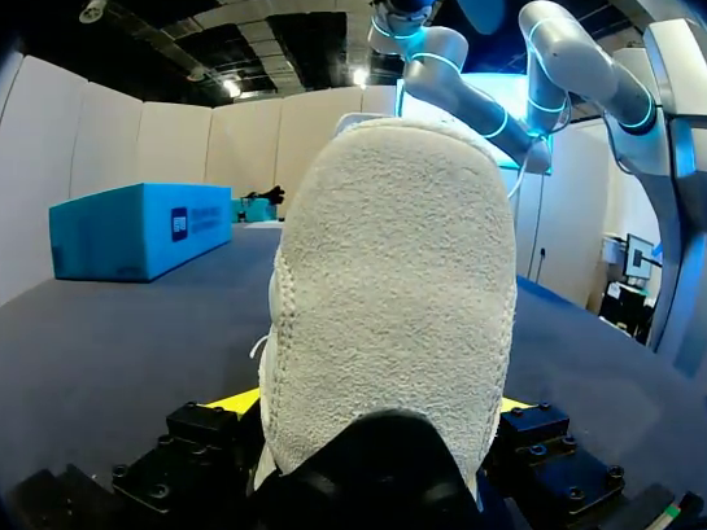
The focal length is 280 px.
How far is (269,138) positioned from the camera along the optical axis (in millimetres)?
2308

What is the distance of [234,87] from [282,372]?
5773mm

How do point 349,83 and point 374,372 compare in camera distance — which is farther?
point 349,83

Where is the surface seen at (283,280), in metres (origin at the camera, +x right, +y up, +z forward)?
(-0.017, -0.004, 0.066)

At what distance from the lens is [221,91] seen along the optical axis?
157.87 inches

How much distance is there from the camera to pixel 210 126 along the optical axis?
7.697 feet

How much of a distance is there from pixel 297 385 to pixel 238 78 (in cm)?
572.7

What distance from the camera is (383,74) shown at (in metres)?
3.976

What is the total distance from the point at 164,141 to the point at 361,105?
182.3 cm

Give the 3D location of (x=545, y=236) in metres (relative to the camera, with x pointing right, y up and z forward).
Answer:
(1.699, 0.292, 2.008)

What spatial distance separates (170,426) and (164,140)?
2819 mm

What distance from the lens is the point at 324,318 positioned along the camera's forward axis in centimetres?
6.3

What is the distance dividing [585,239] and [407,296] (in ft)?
9.575

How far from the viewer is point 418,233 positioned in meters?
0.063

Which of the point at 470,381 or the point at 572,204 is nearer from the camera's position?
the point at 470,381

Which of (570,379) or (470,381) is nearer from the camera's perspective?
(470,381)

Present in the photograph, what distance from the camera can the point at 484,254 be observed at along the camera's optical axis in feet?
0.206

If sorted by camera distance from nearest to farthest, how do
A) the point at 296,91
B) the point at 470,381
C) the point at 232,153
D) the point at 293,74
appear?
the point at 470,381, the point at 232,153, the point at 293,74, the point at 296,91

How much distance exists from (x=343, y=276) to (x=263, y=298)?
255 millimetres

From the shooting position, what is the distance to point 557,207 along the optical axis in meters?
1.938

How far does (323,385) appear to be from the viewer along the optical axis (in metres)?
0.060

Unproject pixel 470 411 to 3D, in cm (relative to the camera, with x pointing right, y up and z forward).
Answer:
(2.9, -3.6, 5.7)

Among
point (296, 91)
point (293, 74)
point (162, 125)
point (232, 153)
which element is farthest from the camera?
point (296, 91)
